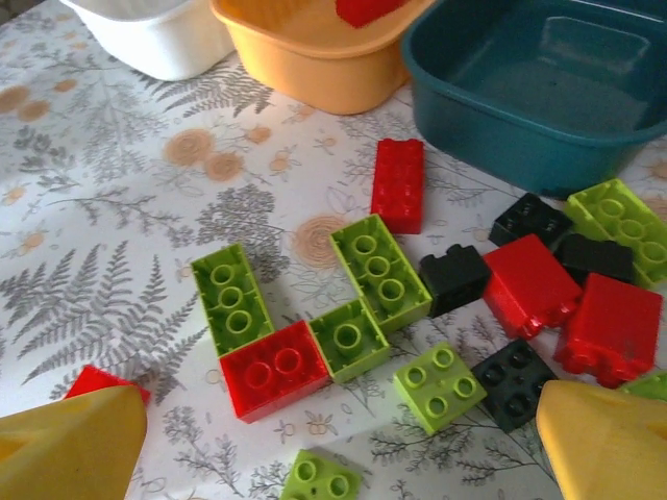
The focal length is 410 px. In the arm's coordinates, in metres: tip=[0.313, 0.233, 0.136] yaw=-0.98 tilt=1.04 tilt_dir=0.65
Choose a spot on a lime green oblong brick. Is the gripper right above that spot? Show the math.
Lime green oblong brick: pixel (235, 307)
Going straight down, the gripper lands at: (367, 465)
Error right in the image ≈ -0.067 m
Error up in the image ≈ 0.076 m
Image right, in the arm's axes = (cos(yaw), sin(yaw)) = (cos(-0.98), sin(-0.98)) = (0.557, -0.830)
Image up, in the arm's axes = (-sin(yaw), cos(yaw)) = (0.830, 0.557)
Move = error right × image right + error up × image up = -0.067 × (0.557, -0.830) + 0.076 × (0.830, 0.557) = (0.026, 0.098) m
Target = tip + move = (0.313, 0.233) + (0.026, 0.098) = (0.339, 0.331) m
Distance to move = √(0.026² + 0.098²) = 0.101 m
Lined up (within 0.02 m)? 0.101 ≥ 0.02, so no
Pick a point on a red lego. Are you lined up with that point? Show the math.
Red lego: pixel (397, 200)
Going straight down, the gripper lands at: (367, 465)
Error right in the image ≈ 0.028 m
Error up in the image ≈ 0.142 m
Image right, in the arm's axes = (cos(yaw), sin(yaw)) = (cos(-0.98), sin(-0.98)) = (0.557, -0.830)
Image up, in the arm's axes = (-sin(yaw), cos(yaw)) = (0.830, 0.557)
Move = error right × image right + error up × image up = 0.028 × (0.557, -0.830) + 0.142 × (0.830, 0.557) = (0.133, 0.056) m
Target = tip + move = (0.313, 0.233) + (0.133, 0.056) = (0.446, 0.289) m
Distance to move = √(0.133² + 0.056²) = 0.144 m
Lined up (within 0.02 m)? 0.144 ≥ 0.02, so no
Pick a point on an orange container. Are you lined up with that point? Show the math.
Orange container: pixel (341, 68)
Going straight down, the gripper lands at: (367, 465)
Error right in the image ≈ 0.000 m
Error up in the image ≈ 0.229 m
Image right, in the arm's axes = (cos(yaw), sin(yaw)) = (cos(-0.98), sin(-0.98)) = (0.557, -0.830)
Image up, in the arm's axes = (-sin(yaw), cos(yaw)) = (0.830, 0.557)
Move = error right × image right + error up × image up = 0.000 × (0.557, -0.830) + 0.229 × (0.830, 0.557) = (0.190, 0.128) m
Target = tip + move = (0.313, 0.233) + (0.190, 0.128) = (0.503, 0.361) m
Distance to move = √(0.190² + 0.128²) = 0.229 m
Lined up (within 0.02 m)? 0.229 ≥ 0.02, so no
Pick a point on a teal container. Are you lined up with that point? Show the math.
Teal container: pixel (543, 93)
Going straight down, the gripper lands at: (367, 465)
Error right in the image ≈ 0.150 m
Error up in the image ≈ 0.247 m
Image right, in the arm's axes = (cos(yaw), sin(yaw)) = (cos(-0.98), sin(-0.98)) = (0.557, -0.830)
Image up, in the arm's axes = (-sin(yaw), cos(yaw)) = (0.830, 0.557)
Move = error right × image right + error up × image up = 0.150 × (0.557, -0.830) + 0.247 × (0.830, 0.557) = (0.289, 0.013) m
Target = tip + move = (0.313, 0.233) + (0.289, 0.013) = (0.602, 0.246) m
Distance to move = √(0.289² + 0.013²) = 0.289 m
Lined up (within 0.02 m)? 0.289 ≥ 0.02, so no
